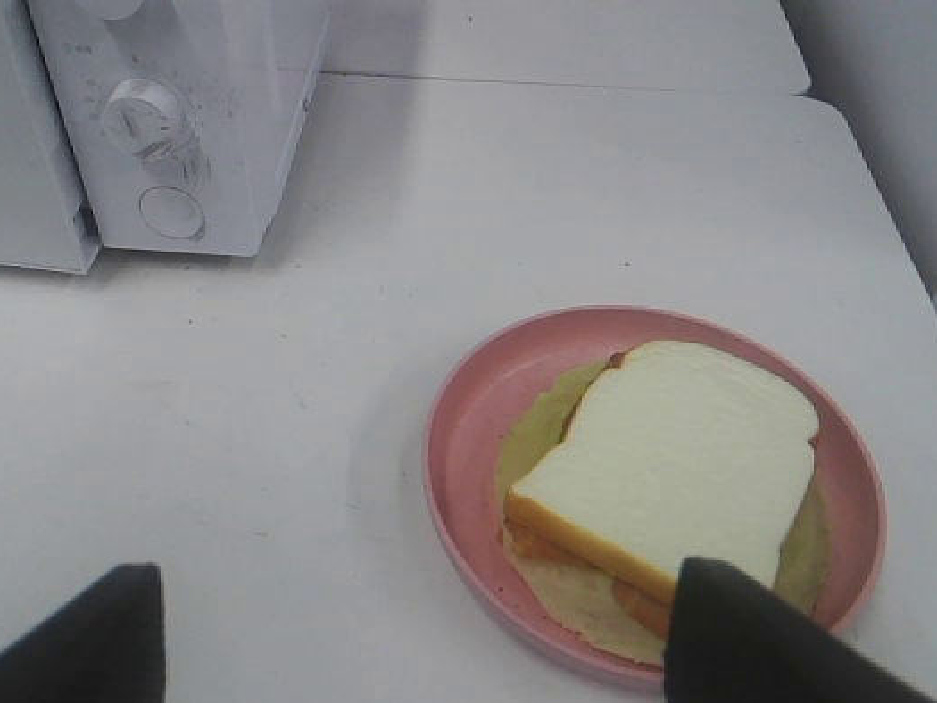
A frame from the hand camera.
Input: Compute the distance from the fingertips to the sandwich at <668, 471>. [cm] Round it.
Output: 28 centimeters
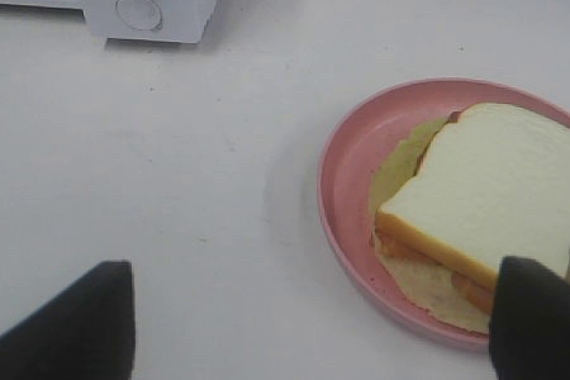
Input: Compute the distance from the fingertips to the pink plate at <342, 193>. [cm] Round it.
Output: 32 centimeters
